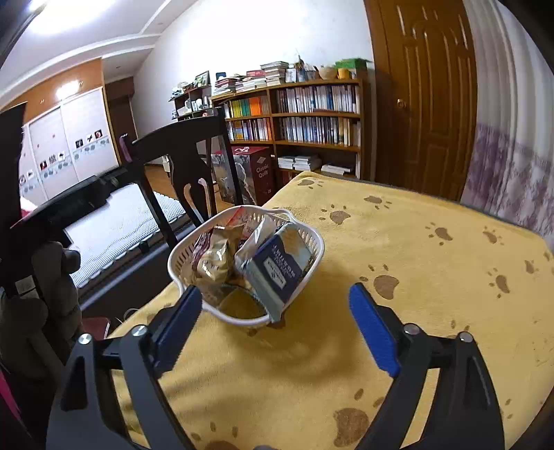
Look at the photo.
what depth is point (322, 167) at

1.74m

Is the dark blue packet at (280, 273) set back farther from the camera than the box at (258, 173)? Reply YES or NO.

NO

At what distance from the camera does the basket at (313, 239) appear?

0.27m

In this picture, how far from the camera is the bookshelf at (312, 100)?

1.46m

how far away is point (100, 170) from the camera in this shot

2.60m

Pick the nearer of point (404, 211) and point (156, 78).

point (404, 211)

